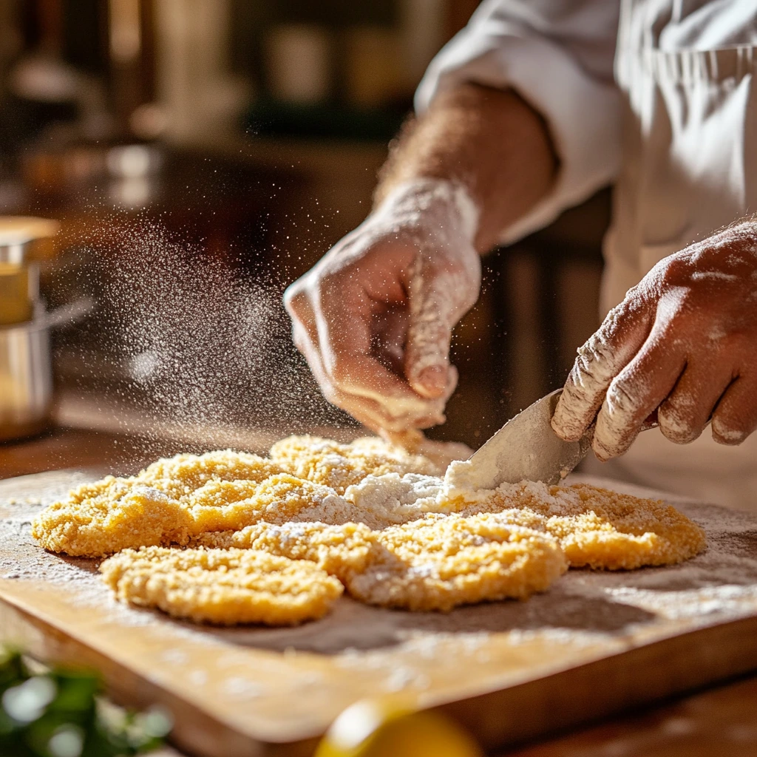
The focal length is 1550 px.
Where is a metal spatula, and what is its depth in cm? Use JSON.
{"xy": [528, 449], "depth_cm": 79.5}
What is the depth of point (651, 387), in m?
0.736
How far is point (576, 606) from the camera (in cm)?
68.2
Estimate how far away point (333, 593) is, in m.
0.675
